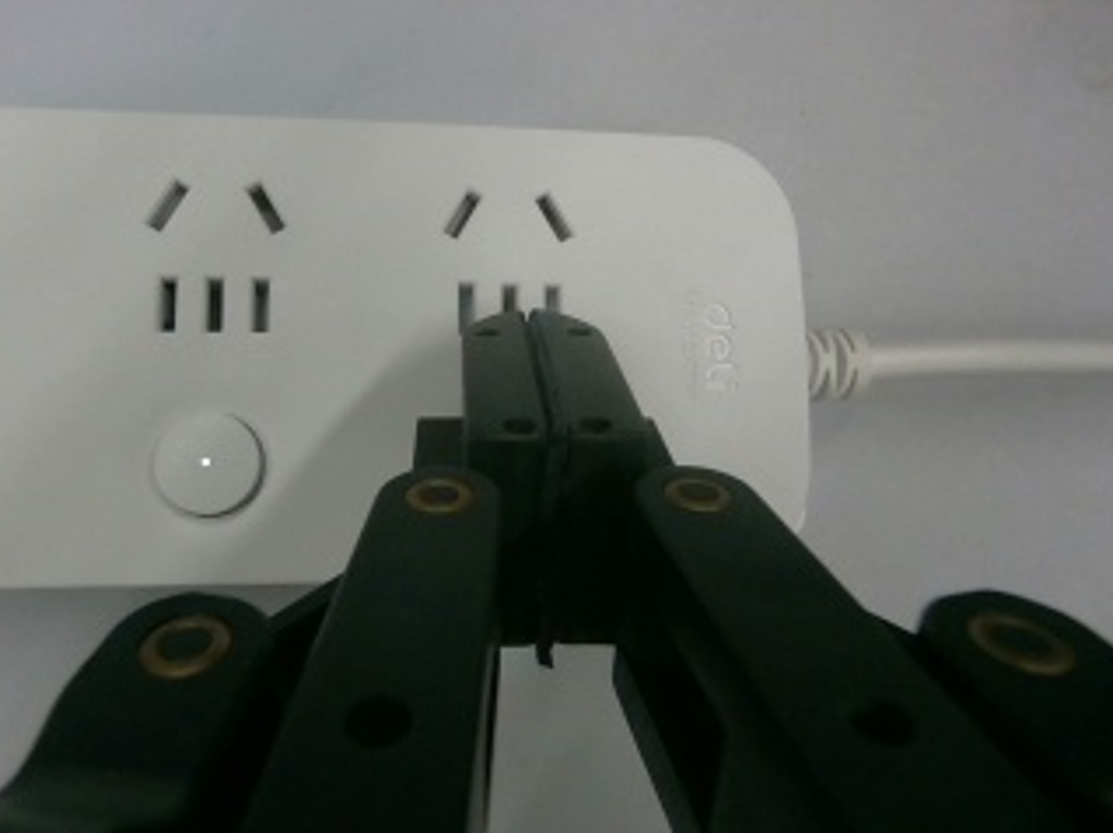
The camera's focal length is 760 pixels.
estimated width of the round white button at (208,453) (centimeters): 1.5
